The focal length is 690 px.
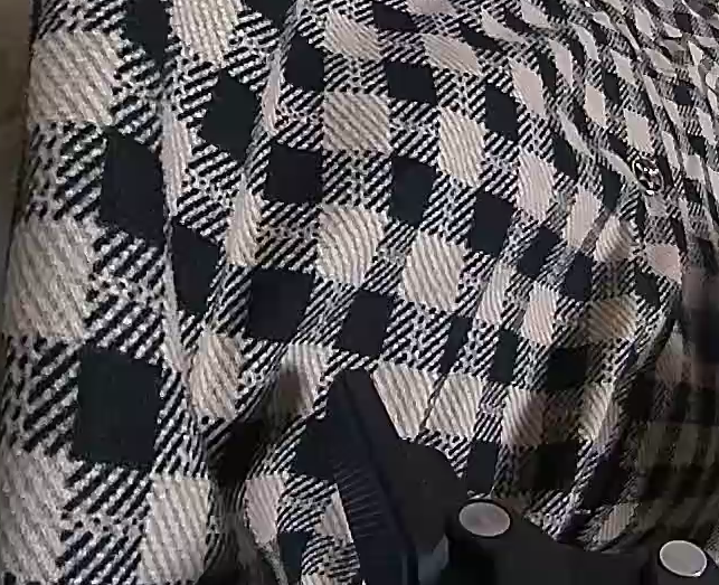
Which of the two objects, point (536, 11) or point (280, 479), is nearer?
point (280, 479)

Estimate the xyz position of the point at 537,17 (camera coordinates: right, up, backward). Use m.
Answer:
(0.067, 0.094, -0.227)

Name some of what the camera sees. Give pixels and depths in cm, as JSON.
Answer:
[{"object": "checked garment", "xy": [375, 132], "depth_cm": 14.5}]

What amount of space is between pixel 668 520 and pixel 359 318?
16.4cm

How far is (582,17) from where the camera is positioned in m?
0.248

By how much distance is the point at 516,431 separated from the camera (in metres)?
0.176

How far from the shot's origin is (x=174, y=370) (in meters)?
0.091

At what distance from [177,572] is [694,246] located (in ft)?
0.728

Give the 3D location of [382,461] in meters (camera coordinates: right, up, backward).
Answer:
(0.004, -0.023, -0.093)

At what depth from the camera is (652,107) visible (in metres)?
0.257

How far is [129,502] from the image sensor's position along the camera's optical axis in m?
0.082

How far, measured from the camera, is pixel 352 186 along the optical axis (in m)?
0.139

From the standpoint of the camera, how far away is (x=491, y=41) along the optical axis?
0.598 feet

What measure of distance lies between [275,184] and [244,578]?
74 mm

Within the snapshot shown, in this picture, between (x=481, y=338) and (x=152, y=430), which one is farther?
(x=481, y=338)

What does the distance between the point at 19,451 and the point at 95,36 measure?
62 millimetres

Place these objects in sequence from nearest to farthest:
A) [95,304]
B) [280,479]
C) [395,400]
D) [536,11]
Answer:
[95,304], [280,479], [395,400], [536,11]

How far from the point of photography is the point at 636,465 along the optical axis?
206mm
